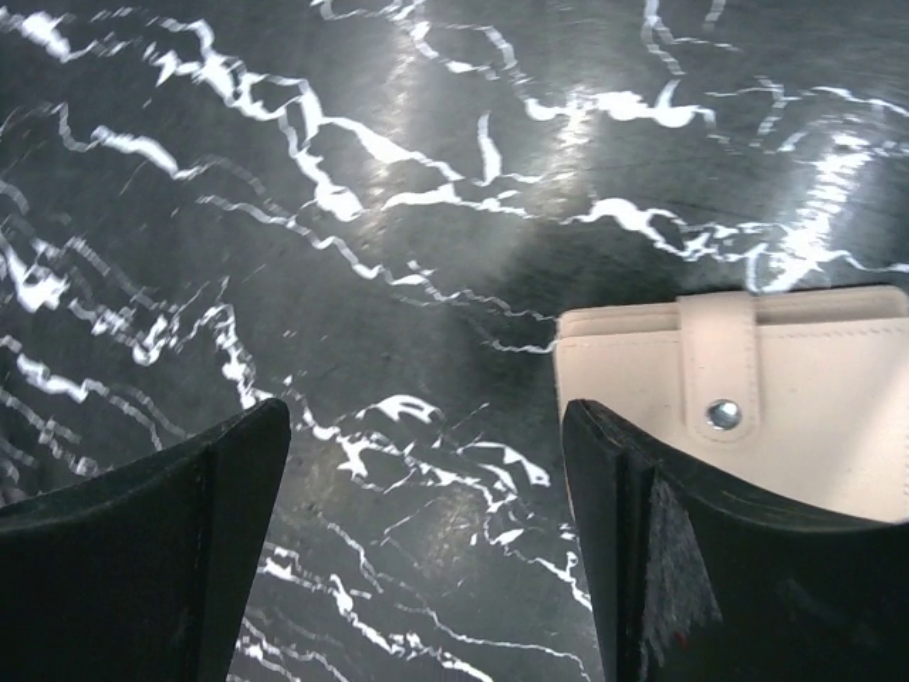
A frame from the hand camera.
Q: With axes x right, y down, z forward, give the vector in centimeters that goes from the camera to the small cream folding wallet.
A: (9.8, 1.3, 16.7)
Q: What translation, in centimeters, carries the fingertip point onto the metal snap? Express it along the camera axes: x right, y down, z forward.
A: (9.2, 0.5, 2.4)
